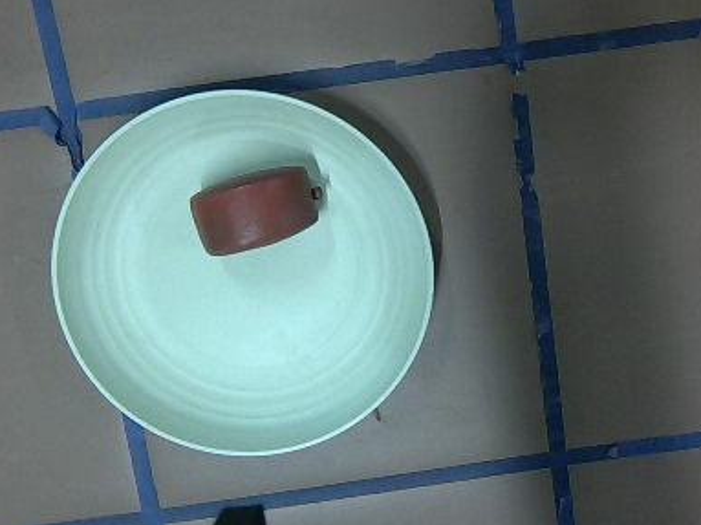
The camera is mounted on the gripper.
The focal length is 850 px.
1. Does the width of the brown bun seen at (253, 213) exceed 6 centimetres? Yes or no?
no
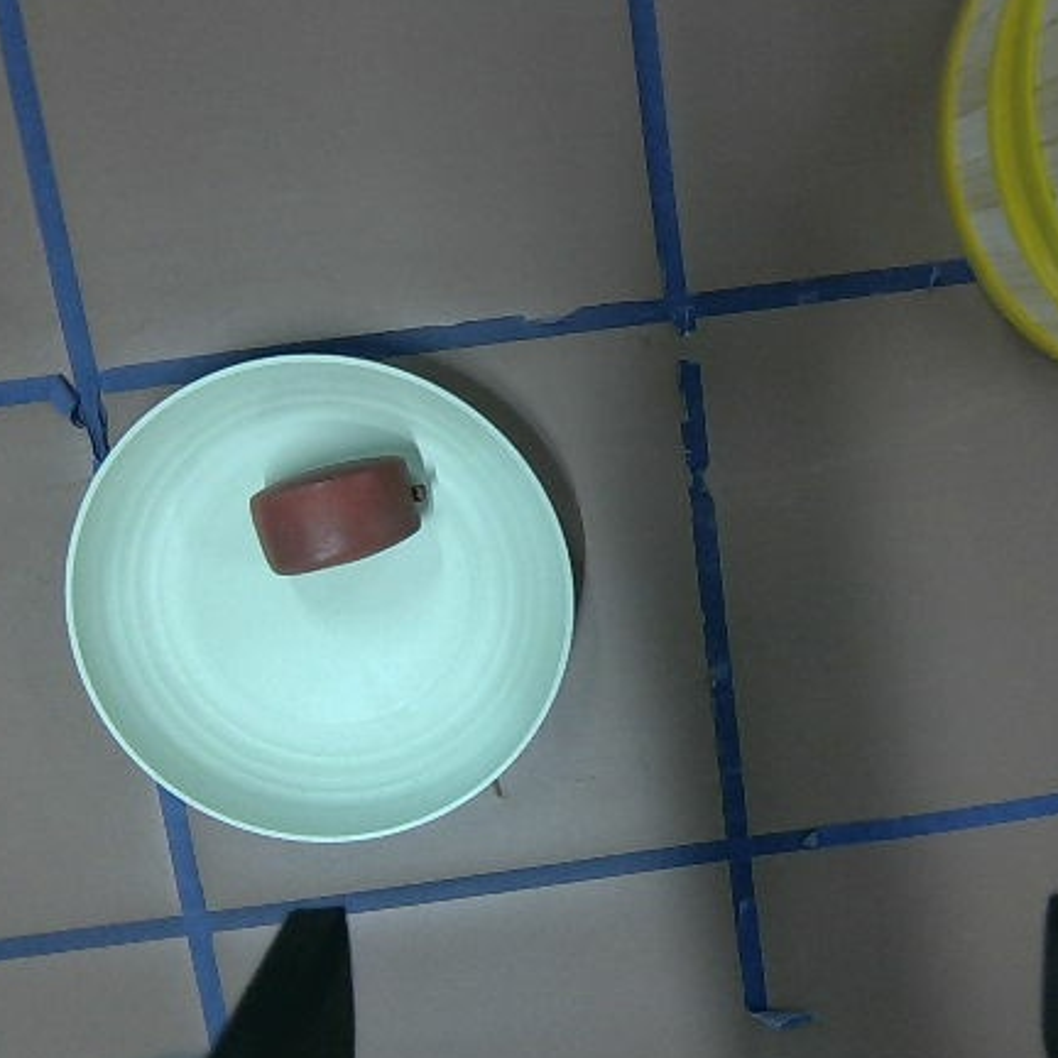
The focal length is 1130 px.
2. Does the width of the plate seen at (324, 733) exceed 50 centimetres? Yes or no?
no
